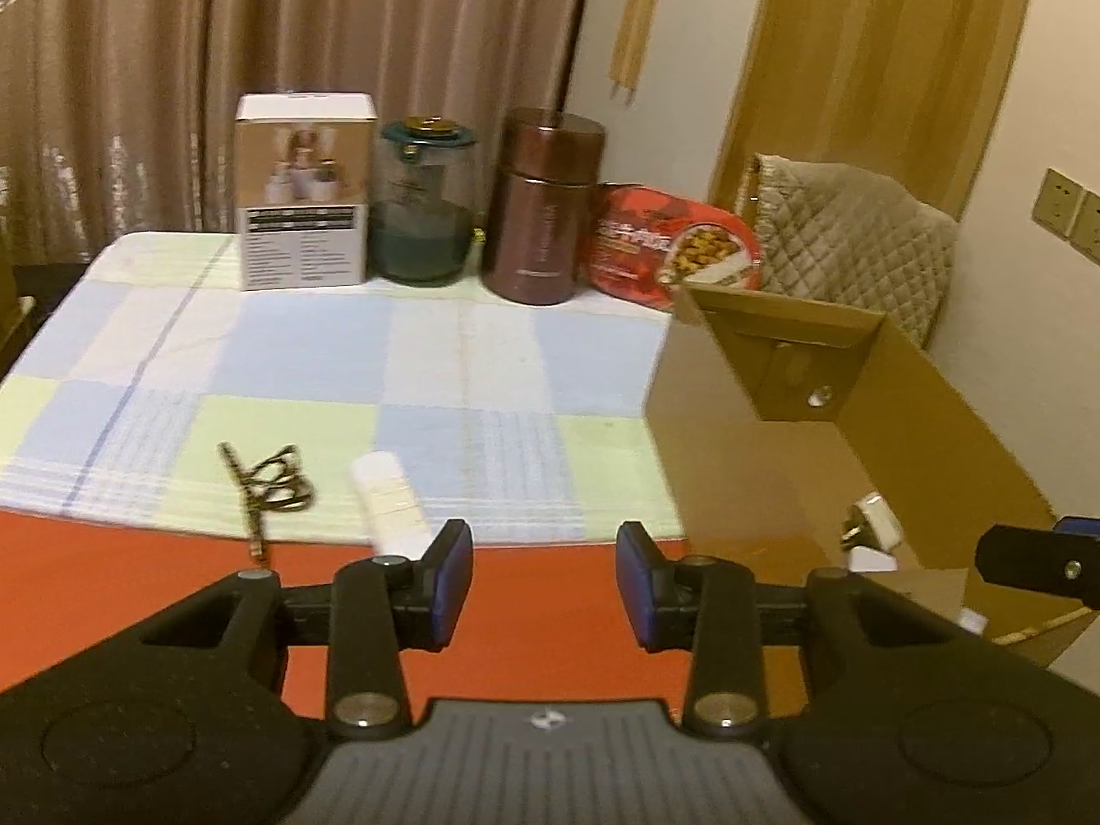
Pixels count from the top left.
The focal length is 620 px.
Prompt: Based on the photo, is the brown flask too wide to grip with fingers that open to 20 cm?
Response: Nope

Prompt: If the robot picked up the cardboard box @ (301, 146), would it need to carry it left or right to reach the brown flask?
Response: right

